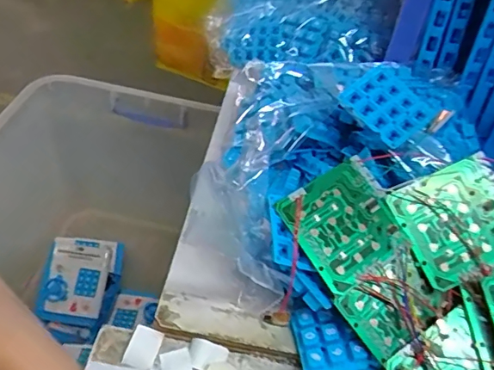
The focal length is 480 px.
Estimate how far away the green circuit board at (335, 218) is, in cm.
32.5
